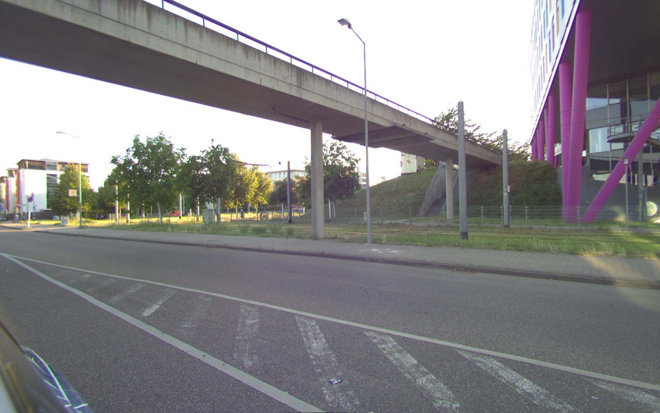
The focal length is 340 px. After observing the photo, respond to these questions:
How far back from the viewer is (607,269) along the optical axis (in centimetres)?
799

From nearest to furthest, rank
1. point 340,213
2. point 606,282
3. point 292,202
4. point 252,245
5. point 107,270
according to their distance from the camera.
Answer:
point 606,282
point 107,270
point 252,245
point 292,202
point 340,213

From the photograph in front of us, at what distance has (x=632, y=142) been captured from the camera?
93.2 feet

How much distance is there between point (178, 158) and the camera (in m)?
31.0

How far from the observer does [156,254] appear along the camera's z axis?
40.8ft

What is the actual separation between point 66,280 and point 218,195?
18.0 m

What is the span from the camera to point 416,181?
1705 inches

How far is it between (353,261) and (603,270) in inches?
244

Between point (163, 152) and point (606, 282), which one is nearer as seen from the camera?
point (606, 282)

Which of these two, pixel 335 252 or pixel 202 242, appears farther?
pixel 202 242

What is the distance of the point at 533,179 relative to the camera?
33.4m

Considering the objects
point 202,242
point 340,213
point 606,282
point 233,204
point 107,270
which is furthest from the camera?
point 233,204

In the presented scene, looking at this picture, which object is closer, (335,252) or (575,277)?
(575,277)

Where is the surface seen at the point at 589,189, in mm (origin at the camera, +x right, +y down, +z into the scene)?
(23188, -1320, 30024)

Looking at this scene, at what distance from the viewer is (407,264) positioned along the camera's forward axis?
32.3 feet

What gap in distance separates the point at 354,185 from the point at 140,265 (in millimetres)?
25122

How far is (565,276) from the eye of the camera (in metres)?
7.62

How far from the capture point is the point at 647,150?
27635 mm

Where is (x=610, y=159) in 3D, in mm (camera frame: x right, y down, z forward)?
(24521, -3812, 29472)

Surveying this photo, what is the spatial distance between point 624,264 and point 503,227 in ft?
45.3

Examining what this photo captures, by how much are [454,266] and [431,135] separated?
1710 cm

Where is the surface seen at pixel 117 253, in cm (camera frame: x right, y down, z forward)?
(-773, 175, 1277)

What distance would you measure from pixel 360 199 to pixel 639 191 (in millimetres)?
26940
